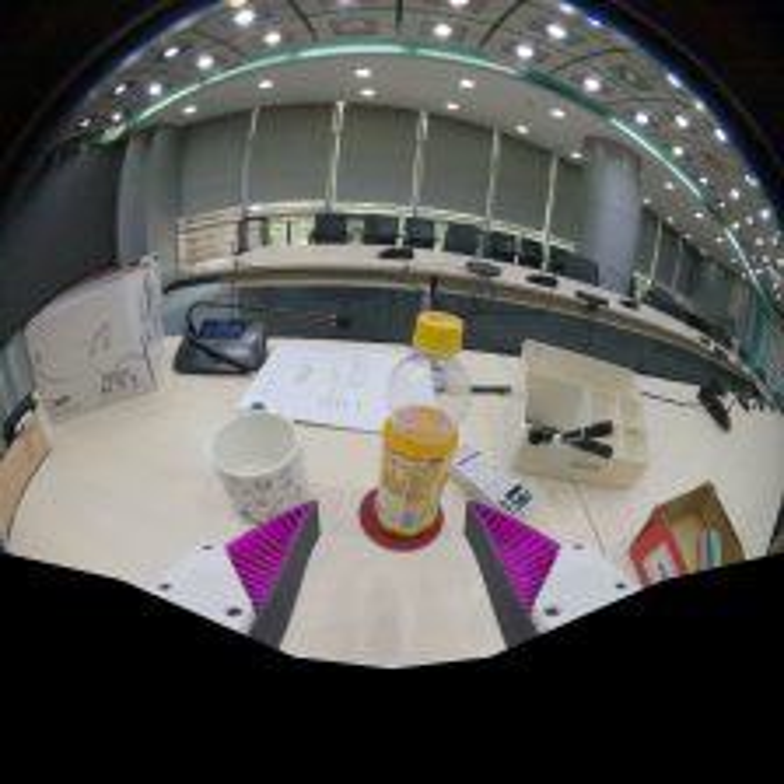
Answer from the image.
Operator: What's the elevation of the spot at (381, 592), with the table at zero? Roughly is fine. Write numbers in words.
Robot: zero centimetres
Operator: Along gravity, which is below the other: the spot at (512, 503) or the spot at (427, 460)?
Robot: the spot at (512, 503)
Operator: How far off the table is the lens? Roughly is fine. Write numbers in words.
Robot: twenty-eight centimetres
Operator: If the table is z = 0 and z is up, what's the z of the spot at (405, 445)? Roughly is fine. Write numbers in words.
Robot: thirteen centimetres
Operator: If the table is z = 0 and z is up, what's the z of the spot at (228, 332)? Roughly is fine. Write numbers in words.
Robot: five centimetres
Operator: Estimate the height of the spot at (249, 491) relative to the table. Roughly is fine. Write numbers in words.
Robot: six centimetres
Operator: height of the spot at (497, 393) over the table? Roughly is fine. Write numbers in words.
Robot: zero centimetres
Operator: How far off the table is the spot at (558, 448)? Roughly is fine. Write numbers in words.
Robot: five centimetres
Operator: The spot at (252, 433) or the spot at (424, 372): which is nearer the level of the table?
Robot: the spot at (252, 433)
